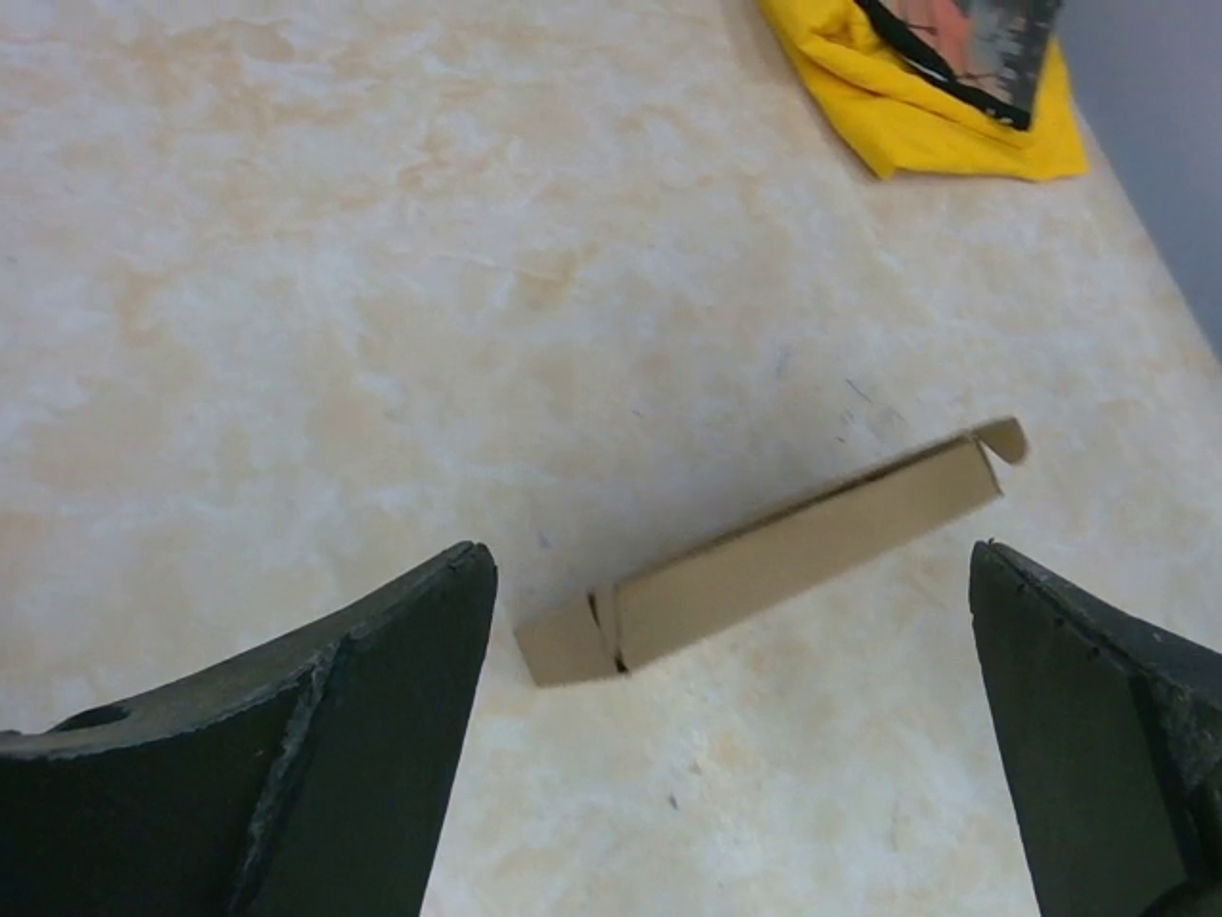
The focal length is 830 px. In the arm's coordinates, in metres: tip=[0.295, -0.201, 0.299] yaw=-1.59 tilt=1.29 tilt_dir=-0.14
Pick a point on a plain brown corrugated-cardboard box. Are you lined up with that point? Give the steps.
Plain brown corrugated-cardboard box: at (724, 581)
Going straight down, the gripper lands at: (505, 713)
Offset right in the image ≈ 0.057 m
Offset up in the image ≈ 0.037 m
Image right, in the arm's axes = (cos(yaw), sin(yaw)) = (cos(-1.59), sin(-1.59)) = (-0.019, -1.000)
Image up, in the arm's axes = (-sin(yaw), cos(yaw)) = (1.000, -0.019)
Move = offset right × image right + offset up × image up = 0.057 × (-0.019, -1.000) + 0.037 × (1.000, -0.019) = (0.036, -0.058) m
New position = tip + move = (0.295, -0.201) + (0.036, -0.058) = (0.331, -0.259) m
Distance to move = √(0.036² + (-0.058)²) = 0.068 m
Lined up (within 0.02 m)? 0.068 ≥ 0.02, so no
